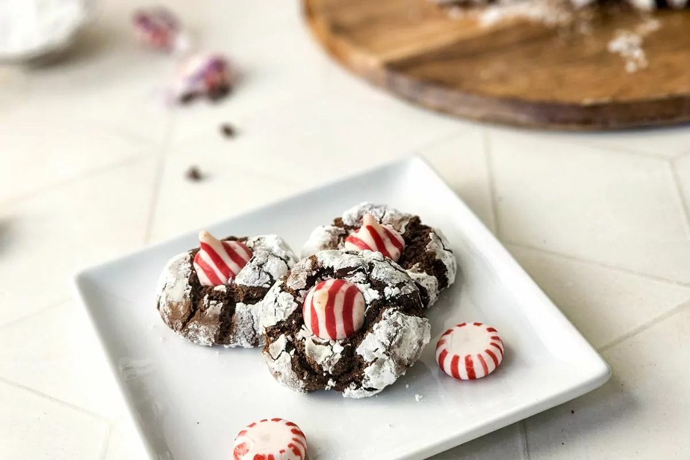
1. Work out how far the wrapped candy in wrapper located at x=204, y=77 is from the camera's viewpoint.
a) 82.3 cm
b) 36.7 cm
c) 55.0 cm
c
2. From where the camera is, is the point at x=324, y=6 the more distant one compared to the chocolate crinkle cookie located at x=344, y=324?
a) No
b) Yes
b
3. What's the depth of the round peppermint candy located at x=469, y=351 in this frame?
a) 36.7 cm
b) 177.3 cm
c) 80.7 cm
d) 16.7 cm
a
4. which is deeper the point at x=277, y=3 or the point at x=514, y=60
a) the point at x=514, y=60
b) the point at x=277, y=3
b
